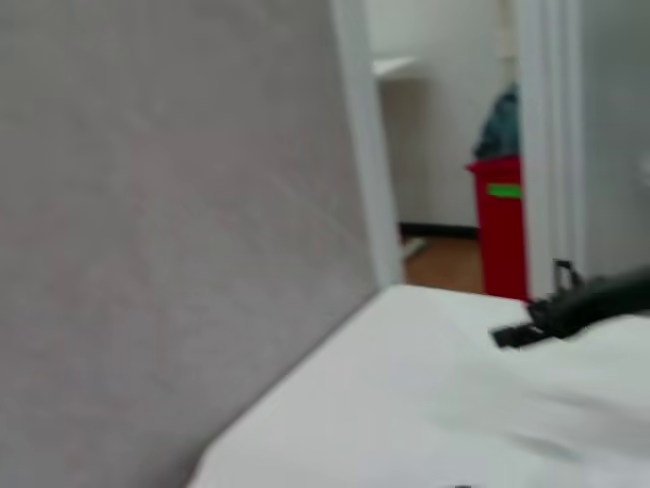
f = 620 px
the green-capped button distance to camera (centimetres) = no green-capped button in this image
distance from the spot at (65, 101) to the red bin at (499, 224) (centimetres) = 190.5
lens-to-spot at (169, 264) distance (centimetres) = 65.4
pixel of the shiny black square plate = not in view
